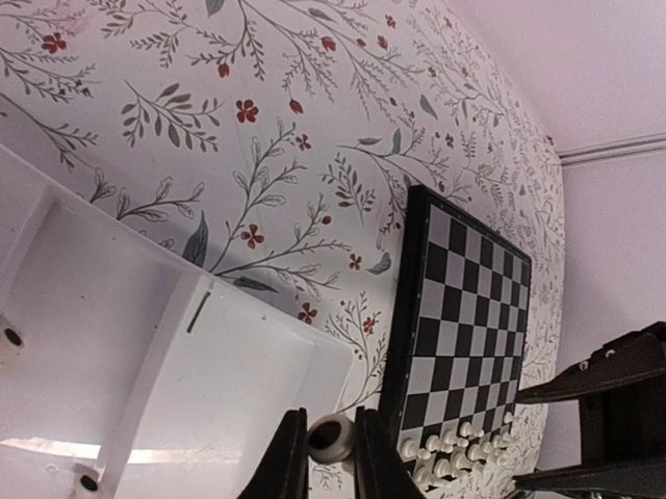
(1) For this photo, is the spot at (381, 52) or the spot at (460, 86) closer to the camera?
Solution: The spot at (381, 52)
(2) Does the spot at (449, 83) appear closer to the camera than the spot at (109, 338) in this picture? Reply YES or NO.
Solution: NO
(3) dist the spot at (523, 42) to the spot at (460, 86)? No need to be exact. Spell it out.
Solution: Twenty-one centimetres
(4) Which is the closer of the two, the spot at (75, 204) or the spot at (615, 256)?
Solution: The spot at (75, 204)
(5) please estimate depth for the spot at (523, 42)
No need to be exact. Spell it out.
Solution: Forty-five centimetres
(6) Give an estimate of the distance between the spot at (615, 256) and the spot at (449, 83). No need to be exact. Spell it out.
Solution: Fifty-six centimetres
